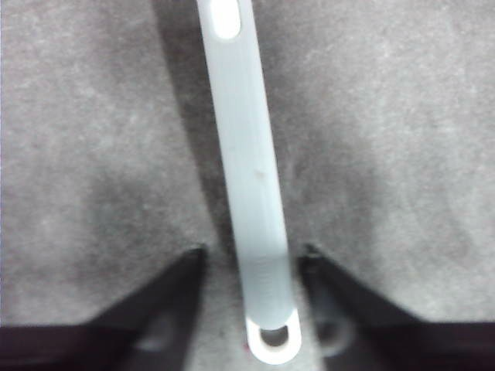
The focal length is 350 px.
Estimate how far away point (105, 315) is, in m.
0.083
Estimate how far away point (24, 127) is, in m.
0.130
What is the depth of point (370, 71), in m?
0.142
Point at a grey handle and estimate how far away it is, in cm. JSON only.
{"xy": [252, 169], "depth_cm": 10.9}
